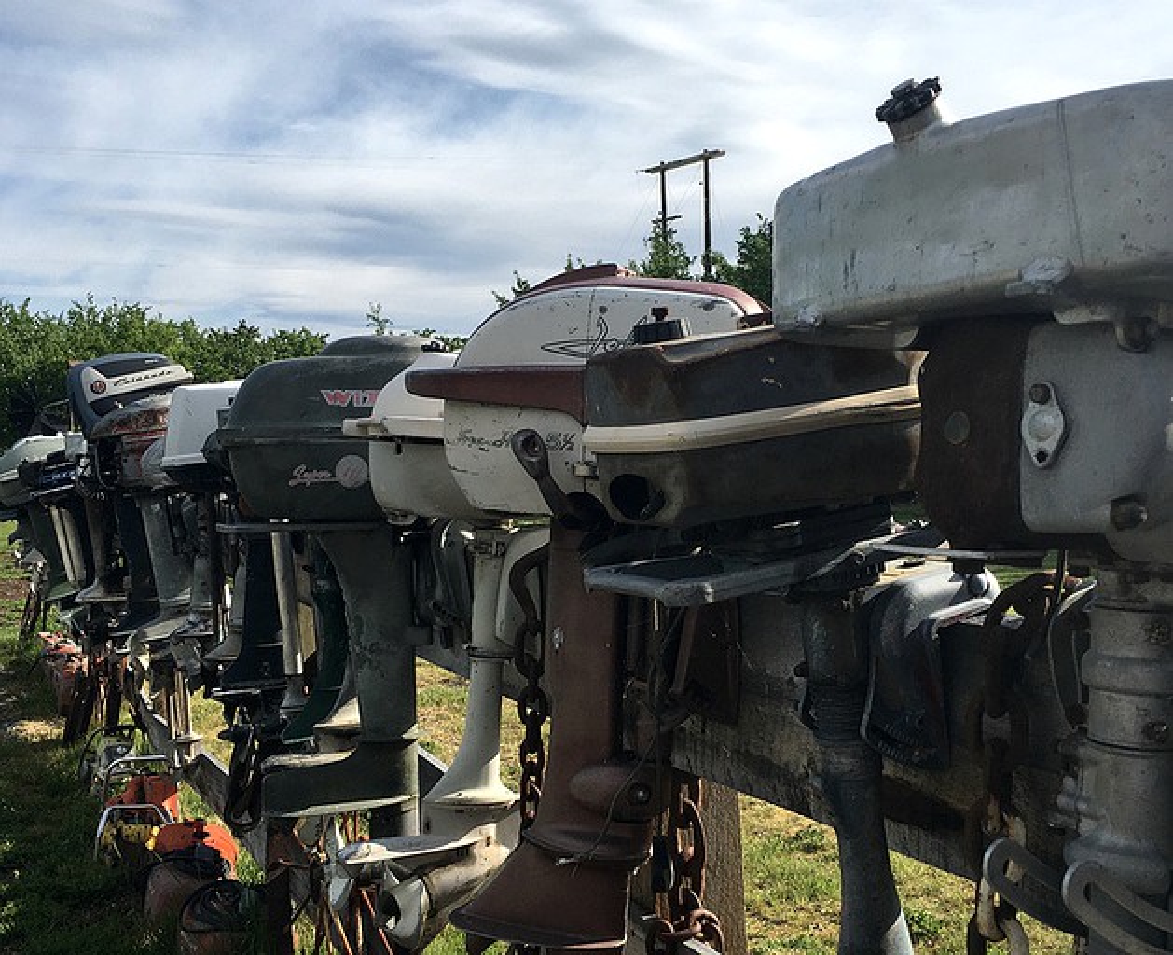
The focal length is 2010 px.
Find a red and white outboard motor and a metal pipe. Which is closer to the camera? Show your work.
Red and white outboard motor: pixel (584, 627), depth ≈ 247.3 cm
Metal pipe: pixel (288, 622), depth ≈ 369.4 cm
Depths: 247.3 < 369.4
Answer: red and white outboard motor
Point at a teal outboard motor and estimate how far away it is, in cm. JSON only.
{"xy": [357, 553], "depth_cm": 322.7}
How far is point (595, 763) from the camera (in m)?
2.436
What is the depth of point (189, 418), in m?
4.183
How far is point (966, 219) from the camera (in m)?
1.804
